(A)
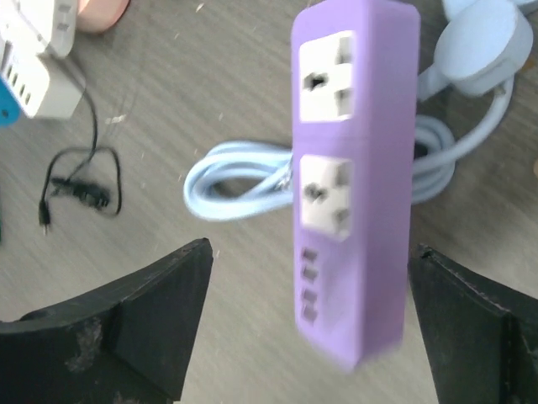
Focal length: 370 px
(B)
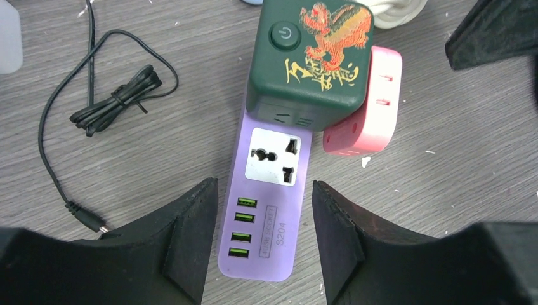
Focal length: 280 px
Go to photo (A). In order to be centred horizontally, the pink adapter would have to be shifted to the right.
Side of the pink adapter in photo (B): right.
